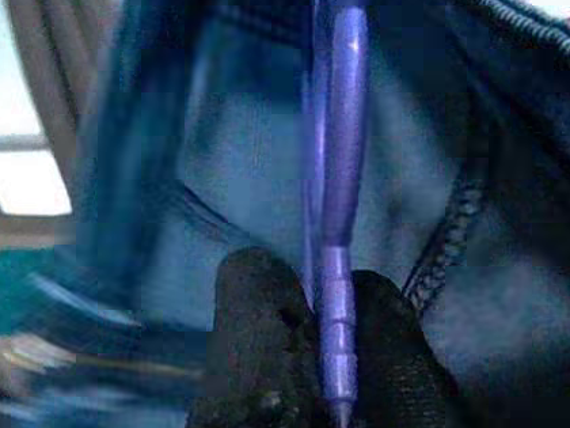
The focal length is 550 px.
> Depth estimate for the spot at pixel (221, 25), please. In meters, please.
0.174m
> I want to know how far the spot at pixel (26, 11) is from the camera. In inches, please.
35.9in
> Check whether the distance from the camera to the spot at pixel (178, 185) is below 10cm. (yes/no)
No
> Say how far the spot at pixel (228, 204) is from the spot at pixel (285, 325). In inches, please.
4.4in
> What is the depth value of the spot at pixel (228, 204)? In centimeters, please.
18.0cm
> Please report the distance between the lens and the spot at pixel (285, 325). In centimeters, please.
7.0cm
